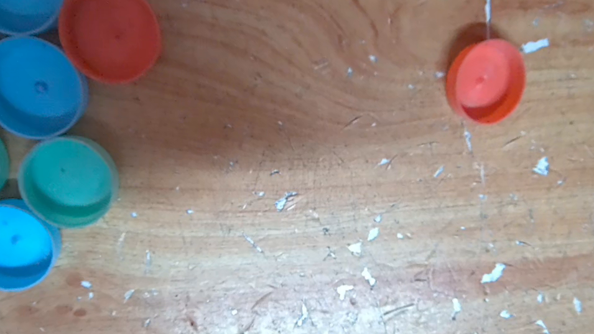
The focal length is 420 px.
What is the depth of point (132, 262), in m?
0.14
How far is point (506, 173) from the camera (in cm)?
16.3
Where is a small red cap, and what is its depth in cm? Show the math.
Position in the image: (486, 76)
Edge pixels: (446, 81), (525, 81)
Apparent size = 525 - 446 = 79 px
Actual size ≈ 2.9 cm
Distance = focal length · actual size / apparent size = 420 · 2.9 / 79 = 15.4 cm
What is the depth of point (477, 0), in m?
0.14
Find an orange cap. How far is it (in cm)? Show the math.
Position in the image: (109, 30)
Edge pixels: (71, 62), (145, 0)
Apparent size = √((145 - 71)² + (62 - 0)²) = 97 px
Actual size ≈ 2.7 cm
Distance = focal length · actual size / apparent size = 420 · 2.7 / 97 = 11.7 cm
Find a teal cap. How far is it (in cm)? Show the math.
Position in the image: (68, 177)
Edge pixels: (43, 218), (94, 142)
Apparent size = √((94 - 43)² + (218 - 142)²) = 92 px
Actual size ≈ 2.9 cm
Distance = focal length · actual size / apparent size = 420 · 2.9 / 92 = 13.2 cm
